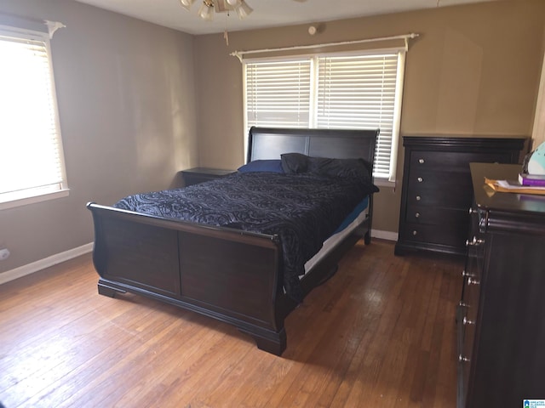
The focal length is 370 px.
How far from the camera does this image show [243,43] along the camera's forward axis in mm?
4605

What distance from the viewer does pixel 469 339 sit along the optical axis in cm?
150

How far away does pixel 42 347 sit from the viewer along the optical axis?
7.44 feet

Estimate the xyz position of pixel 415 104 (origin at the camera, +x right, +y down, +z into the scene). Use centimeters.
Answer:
(150, -103, 384)

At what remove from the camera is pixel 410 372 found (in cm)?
205

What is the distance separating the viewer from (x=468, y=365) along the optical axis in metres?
1.44

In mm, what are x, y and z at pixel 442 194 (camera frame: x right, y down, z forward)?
(1590, -92, 3449)

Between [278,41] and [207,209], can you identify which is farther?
[278,41]

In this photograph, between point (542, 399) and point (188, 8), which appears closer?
point (542, 399)

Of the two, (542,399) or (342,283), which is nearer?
(542,399)

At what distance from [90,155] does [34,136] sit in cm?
57

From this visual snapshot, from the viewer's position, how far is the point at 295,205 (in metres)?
2.68

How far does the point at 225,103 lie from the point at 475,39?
9.63 feet

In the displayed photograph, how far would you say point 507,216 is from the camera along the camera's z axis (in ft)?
3.80

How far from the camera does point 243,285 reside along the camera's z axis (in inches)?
88.0

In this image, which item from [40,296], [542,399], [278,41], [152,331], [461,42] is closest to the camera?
[542,399]

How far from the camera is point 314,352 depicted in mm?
2229

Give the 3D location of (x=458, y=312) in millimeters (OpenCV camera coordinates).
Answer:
(1213, 708, 2402)

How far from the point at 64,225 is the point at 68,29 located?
1828 mm

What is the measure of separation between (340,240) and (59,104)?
282 centimetres

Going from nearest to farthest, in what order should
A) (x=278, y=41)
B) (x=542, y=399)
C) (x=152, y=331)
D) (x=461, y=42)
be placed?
(x=542, y=399) → (x=152, y=331) → (x=461, y=42) → (x=278, y=41)

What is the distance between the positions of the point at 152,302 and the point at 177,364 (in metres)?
0.79

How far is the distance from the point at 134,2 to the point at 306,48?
1.86 m
